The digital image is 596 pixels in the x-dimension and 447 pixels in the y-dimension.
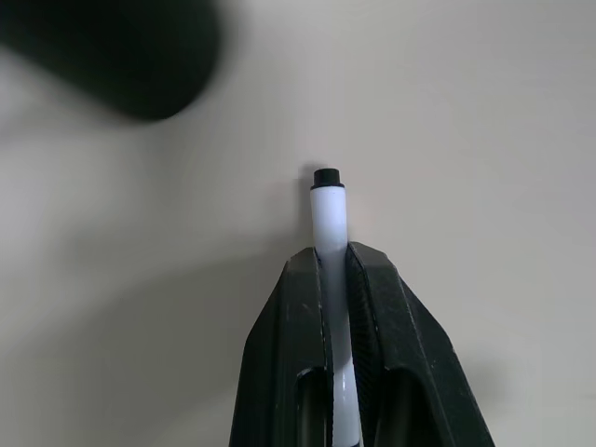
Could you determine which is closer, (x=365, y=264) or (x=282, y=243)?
(x=365, y=264)

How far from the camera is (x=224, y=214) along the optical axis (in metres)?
0.113

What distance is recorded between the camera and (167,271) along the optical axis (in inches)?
4.42

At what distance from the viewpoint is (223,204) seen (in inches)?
4.48

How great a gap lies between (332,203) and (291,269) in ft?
0.081

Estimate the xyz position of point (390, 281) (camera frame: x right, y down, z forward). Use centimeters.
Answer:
(1.8, 1.1, 7.3)

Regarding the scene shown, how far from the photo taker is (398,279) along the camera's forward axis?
0.244 feet

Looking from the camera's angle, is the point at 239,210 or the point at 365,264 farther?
the point at 239,210

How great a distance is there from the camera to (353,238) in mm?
105

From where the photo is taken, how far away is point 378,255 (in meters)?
0.085

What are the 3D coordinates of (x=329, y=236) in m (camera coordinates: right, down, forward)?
(0.008, 0.003, 0.096)

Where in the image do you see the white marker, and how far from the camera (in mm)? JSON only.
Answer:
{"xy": [328, 210], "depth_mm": 96}

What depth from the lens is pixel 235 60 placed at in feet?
0.399

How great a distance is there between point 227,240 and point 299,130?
0.040 metres

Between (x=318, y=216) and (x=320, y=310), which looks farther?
(x=318, y=216)

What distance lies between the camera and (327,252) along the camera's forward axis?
96mm

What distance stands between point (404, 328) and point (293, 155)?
6.6 cm
